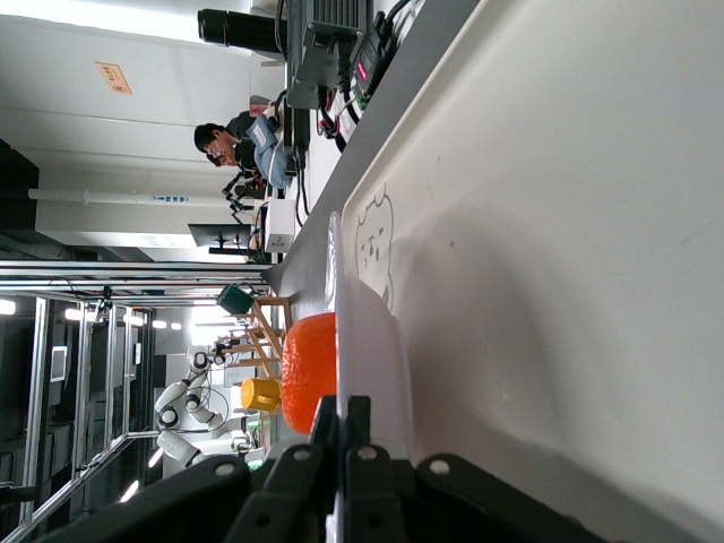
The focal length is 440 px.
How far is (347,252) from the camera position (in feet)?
1.410

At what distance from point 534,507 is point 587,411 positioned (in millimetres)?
41

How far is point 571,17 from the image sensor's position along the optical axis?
0.135 metres

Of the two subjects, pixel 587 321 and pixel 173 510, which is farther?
pixel 587 321

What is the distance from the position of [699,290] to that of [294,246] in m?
0.862

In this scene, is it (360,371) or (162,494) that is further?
(360,371)

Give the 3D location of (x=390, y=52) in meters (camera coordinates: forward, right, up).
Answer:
(0.344, 0.020, 0.174)

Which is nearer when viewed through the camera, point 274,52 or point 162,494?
point 162,494

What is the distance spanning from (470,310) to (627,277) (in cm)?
8.5

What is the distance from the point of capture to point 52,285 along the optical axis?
5.893 ft

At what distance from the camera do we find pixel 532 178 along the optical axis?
0.152 metres

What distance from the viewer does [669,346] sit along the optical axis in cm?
10.1

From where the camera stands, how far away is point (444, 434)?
21.4 cm

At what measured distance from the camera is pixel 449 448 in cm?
20.8

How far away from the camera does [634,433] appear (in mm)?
109

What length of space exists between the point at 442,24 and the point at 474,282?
149 millimetres

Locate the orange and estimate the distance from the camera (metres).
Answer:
(311, 373), 0.209 metres

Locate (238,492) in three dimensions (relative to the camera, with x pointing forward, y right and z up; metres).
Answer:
(0.108, -0.032, -0.055)
